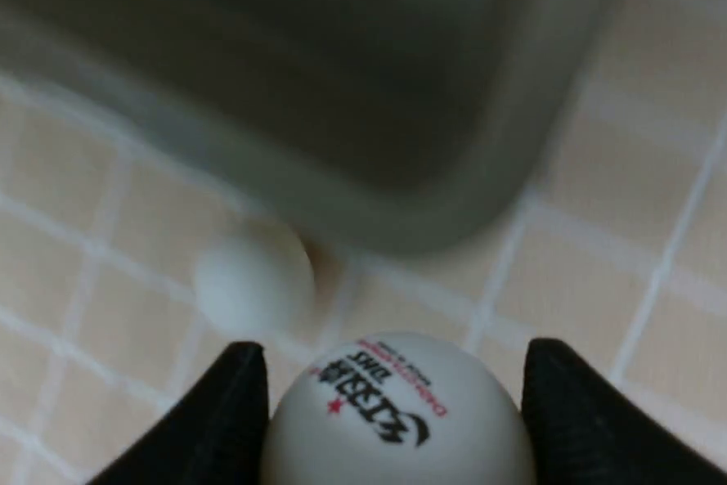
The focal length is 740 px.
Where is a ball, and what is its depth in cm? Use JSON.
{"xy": [398, 414], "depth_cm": 9.4}
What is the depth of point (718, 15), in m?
0.247
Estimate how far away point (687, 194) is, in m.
0.253
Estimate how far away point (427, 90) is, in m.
0.264
